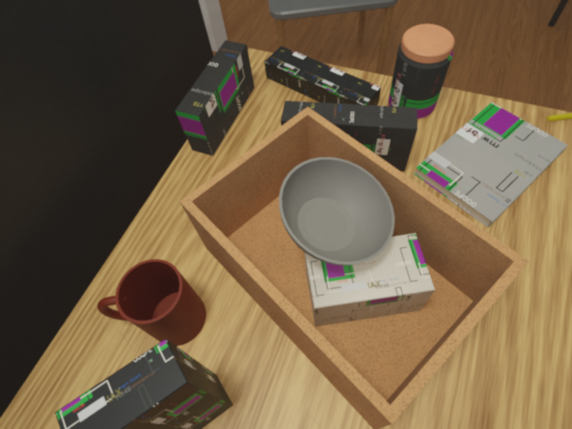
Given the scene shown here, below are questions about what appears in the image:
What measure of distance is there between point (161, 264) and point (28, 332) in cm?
30.5

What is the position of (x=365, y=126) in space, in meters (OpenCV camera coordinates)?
(0.104, -0.115, 0.513)

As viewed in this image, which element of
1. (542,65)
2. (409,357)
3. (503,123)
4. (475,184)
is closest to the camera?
(409,357)

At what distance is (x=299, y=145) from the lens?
0.526 metres

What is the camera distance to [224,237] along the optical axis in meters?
0.411

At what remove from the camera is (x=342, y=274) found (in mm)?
426

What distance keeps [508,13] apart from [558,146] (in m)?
1.785

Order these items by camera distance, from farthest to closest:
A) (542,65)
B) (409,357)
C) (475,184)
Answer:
(542,65) > (475,184) > (409,357)

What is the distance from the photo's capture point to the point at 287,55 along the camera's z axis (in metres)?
0.680

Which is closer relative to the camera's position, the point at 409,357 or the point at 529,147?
the point at 409,357

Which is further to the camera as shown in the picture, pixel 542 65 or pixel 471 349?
pixel 542 65

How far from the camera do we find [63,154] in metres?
0.542

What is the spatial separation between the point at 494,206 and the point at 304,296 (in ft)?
0.920

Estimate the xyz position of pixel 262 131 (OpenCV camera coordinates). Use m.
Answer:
(-0.039, -0.137, 0.645)

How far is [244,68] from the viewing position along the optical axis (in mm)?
640

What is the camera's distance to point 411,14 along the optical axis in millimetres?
1996

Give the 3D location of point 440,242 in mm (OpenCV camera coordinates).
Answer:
(176, 31, 447)

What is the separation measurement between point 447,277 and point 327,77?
366 millimetres

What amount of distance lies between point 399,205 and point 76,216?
1.548 ft

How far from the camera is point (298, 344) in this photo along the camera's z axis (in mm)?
445

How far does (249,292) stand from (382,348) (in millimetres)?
169

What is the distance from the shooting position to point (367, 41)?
1.913 m

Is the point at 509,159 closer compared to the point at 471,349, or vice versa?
the point at 471,349
